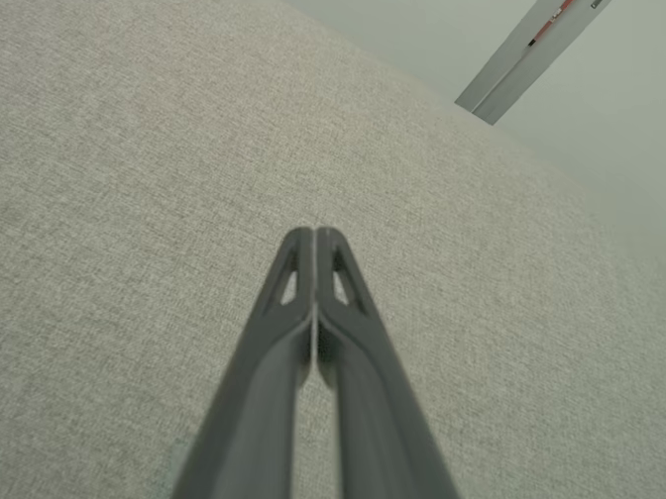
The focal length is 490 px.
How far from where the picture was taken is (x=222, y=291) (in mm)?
188

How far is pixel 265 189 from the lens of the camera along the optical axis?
0.23 m

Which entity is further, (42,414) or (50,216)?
(50,216)

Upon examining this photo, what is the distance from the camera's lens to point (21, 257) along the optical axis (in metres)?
0.16

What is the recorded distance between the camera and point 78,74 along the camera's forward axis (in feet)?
0.71

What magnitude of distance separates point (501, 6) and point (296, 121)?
0.52 meters

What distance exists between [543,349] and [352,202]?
126 millimetres

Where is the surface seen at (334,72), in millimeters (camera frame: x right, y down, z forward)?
(2, -129, 341)

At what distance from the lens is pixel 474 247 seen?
0.937ft

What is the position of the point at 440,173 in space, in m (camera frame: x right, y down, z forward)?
(0.071, -0.051, 0.320)

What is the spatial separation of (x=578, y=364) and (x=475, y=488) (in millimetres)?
108

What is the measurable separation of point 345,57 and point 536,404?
27.7 centimetres

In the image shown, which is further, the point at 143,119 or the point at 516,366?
the point at 516,366

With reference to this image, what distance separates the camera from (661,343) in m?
0.33

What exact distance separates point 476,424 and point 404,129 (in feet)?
0.66

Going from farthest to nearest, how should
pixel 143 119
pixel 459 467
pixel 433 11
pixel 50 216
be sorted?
pixel 433 11
pixel 143 119
pixel 459 467
pixel 50 216

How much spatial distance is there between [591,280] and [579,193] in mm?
134

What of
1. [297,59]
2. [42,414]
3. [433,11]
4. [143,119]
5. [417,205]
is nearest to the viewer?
[42,414]

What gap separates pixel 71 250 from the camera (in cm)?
16.9

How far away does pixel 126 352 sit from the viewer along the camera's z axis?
0.522 feet

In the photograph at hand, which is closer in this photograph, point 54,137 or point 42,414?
point 42,414

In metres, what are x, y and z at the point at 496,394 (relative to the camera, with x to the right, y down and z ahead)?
(0.074, 0.065, 0.227)

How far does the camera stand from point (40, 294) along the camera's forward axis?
0.511ft
